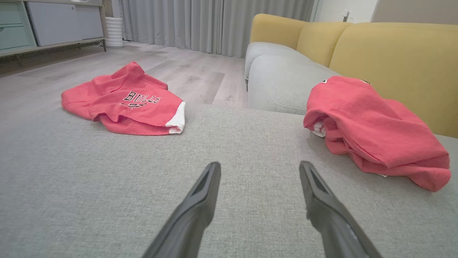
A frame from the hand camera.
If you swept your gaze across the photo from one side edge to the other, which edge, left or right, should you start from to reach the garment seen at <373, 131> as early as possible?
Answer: Right.
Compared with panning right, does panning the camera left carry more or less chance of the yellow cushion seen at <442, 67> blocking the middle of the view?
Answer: Less.
